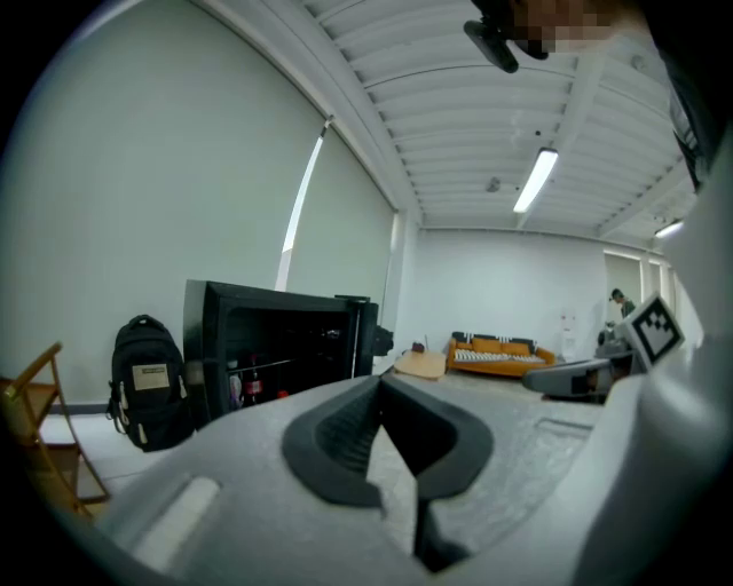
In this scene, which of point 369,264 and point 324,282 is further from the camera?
point 369,264

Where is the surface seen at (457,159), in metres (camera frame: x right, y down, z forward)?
(1.045, -1.636, 1.703)

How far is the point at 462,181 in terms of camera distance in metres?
2.07

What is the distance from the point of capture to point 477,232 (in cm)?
301.2

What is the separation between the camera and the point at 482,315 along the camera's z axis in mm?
2876

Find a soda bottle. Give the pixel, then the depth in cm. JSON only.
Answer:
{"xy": [252, 385], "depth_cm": 43.7}

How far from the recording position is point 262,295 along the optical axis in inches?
10.15

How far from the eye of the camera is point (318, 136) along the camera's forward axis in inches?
43.55

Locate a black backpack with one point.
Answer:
(150,385)

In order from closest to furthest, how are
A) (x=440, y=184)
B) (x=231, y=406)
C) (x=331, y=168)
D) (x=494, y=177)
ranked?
1. (x=231, y=406)
2. (x=331, y=168)
3. (x=494, y=177)
4. (x=440, y=184)

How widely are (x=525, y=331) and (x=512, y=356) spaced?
2.182ft

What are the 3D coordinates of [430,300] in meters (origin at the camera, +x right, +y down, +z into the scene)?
(1.121, 0.171, 3.289)

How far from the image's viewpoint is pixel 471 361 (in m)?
2.33

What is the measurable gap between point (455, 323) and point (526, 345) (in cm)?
137.4

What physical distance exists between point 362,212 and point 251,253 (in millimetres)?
1307

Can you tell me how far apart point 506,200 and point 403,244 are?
187.7cm

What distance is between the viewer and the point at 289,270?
3.566 feet

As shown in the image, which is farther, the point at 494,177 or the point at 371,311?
the point at 494,177

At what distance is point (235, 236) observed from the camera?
75.3 centimetres
